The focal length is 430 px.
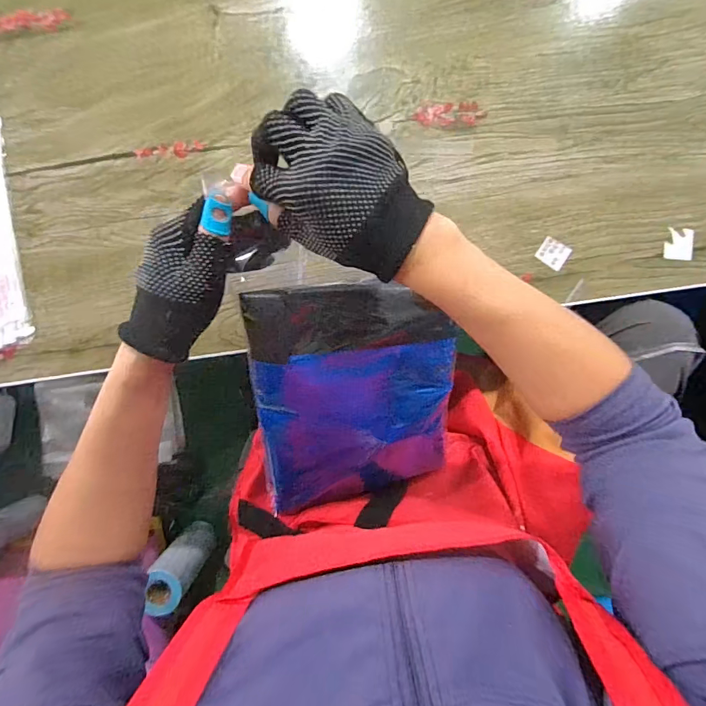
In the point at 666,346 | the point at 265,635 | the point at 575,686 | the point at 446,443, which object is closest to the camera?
the point at 575,686

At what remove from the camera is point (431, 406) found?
0.412 m

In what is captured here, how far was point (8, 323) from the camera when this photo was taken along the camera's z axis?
440 mm

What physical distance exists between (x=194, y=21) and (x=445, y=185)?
31.3 cm

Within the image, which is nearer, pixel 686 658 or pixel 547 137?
pixel 686 658

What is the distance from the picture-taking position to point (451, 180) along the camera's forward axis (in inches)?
17.96

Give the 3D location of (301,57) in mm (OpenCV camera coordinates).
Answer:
(-54, -310, 455)

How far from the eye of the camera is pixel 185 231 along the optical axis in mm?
293

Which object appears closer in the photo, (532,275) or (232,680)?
(232,680)

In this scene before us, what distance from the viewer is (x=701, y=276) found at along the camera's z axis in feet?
1.497

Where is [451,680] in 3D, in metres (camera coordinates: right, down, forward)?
(0.045, 0.151, 0.200)

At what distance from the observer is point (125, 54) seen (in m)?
0.452

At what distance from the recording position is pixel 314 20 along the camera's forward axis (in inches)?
17.92

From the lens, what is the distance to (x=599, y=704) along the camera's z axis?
0.615ft

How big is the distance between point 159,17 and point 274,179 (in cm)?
33.7

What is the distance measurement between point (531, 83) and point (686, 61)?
0.552ft

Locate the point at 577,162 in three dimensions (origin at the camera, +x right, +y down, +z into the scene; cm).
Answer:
(23.6, -20.0, 45.6)

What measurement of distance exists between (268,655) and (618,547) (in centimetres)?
21.2

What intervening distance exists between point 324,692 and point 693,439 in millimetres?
275

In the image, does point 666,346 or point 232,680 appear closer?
point 232,680

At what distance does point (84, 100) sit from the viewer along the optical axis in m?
0.450

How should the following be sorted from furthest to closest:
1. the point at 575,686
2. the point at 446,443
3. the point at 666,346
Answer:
the point at 446,443 > the point at 666,346 > the point at 575,686

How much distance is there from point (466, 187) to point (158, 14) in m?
0.370
